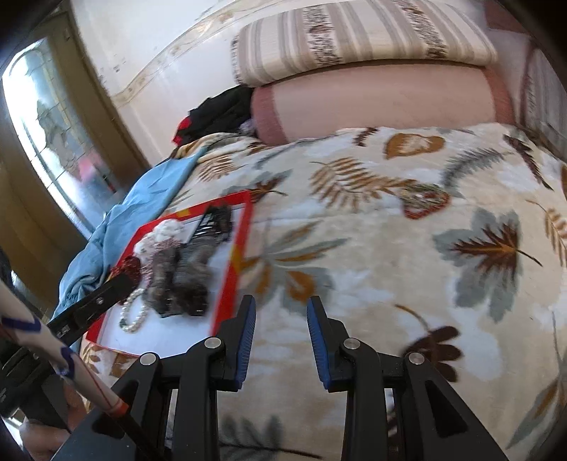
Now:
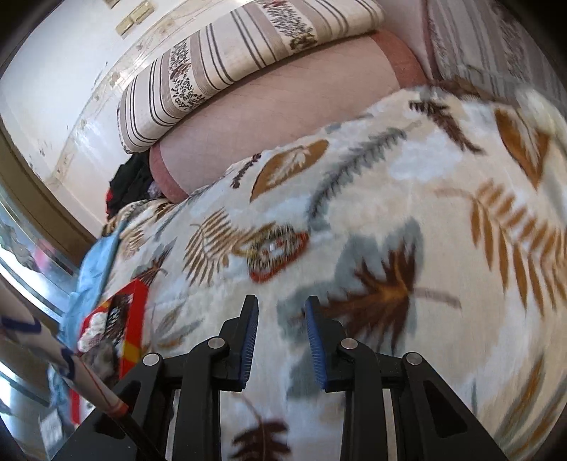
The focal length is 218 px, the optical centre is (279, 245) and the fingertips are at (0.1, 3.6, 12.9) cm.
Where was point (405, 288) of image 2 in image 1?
[514, 248]
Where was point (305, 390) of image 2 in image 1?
[468, 300]
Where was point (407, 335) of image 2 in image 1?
[518, 274]
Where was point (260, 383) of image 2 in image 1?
[424, 296]
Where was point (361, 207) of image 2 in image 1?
[482, 192]
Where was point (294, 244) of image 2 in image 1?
[442, 199]
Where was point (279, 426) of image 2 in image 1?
[448, 333]
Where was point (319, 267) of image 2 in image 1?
[461, 220]
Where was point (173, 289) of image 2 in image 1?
[300, 209]
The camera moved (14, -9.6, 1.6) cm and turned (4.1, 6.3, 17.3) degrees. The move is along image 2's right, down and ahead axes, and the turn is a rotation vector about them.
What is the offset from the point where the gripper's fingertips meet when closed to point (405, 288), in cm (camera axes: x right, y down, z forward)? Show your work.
Same point in image 1: (514, 248)
Lens distortion: too large to triangulate
Depth by eye ≈ 14.7 cm
Right of the camera ≈ 9.8 cm
Down from the camera ≈ 3.4 cm
Offset = (right, down, depth) - fingertips = (9.8, 3.4, 14.7) - (0.1, 3.6, 12.9) = (9.7, -0.2, 1.8) cm
If I closed now, would that point be between the fingertips? no
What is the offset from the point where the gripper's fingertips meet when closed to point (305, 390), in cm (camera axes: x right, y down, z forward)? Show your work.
Same point in image 1: (468, 300)
Lens distortion: too large to triangulate
Depth by eye ≈ 13.5 cm
Right of the camera ≈ 1.9 cm
Down from the camera ≈ 10.7 cm
Offset = (right, down, depth) - fingertips = (1.9, 10.7, 13.5) - (0.1, 3.6, 12.9) = (1.8, 7.1, 0.6) cm
If I closed now, would that point be between the fingertips? no
